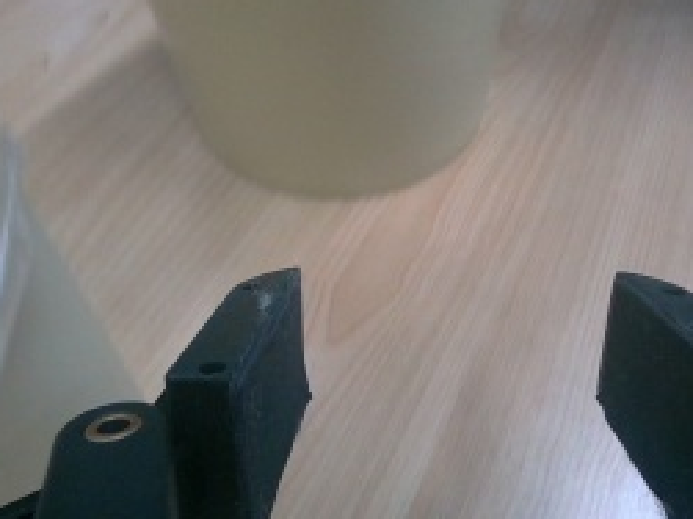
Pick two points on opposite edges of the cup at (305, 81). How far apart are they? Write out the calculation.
Physical size ≈ 12.4 cm
Edge pixels: (180, 81), (487, 81)
Size in pixels = 487 − 180 = 307 px
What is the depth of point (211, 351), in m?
0.077
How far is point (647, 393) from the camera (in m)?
0.090
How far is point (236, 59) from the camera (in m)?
0.208
